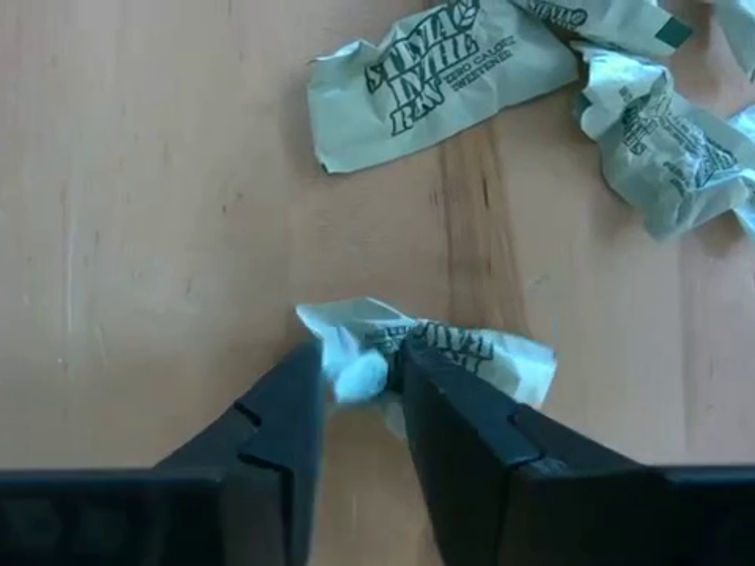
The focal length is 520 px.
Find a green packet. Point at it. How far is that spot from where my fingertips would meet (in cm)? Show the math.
Where the fingertips would meet: pixel (373, 367), depth ≈ 10.9 cm
Green packet: pixel (469, 57), depth ≈ 10.9 cm
Forward = object depth - fingertip depth = 10.9 - 10.9 = 0.0 cm
Right of the fingertips ≈ 2.1 cm
Down from the fingertips ≈ -6.6 cm
Straight-line distance = √(forward² + right² + down²) = √(0.0² + 2.1² + (-6.6)²) = 6.9 cm
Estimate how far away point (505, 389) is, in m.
0.10
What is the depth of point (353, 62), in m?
0.10
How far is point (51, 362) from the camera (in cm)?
10.6
